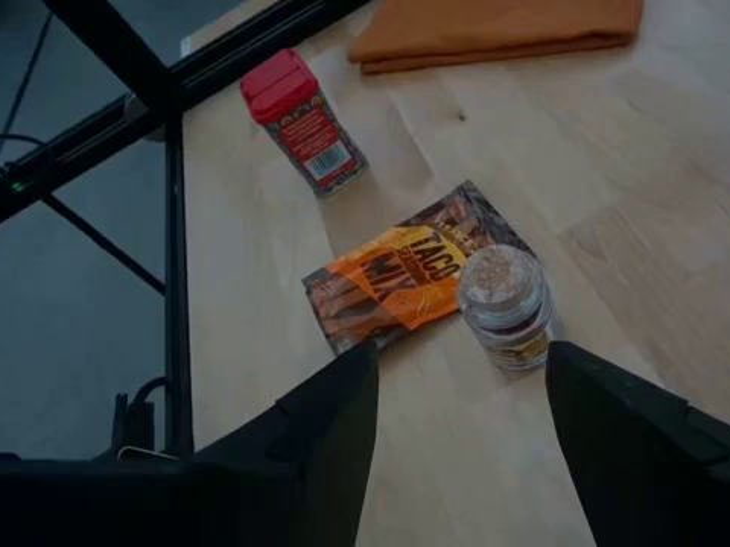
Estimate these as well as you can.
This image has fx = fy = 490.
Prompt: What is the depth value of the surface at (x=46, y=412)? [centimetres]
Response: That's 164.8 cm.

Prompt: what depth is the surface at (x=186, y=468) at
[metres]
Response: I'd estimate 0.037 m.

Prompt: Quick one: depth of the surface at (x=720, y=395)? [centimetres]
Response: 19.3 cm.

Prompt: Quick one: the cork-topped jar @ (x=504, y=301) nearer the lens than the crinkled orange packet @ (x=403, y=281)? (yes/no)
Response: yes

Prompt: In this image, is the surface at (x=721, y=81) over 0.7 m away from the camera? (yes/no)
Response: no

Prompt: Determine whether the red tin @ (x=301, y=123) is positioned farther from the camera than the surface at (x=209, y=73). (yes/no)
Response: no

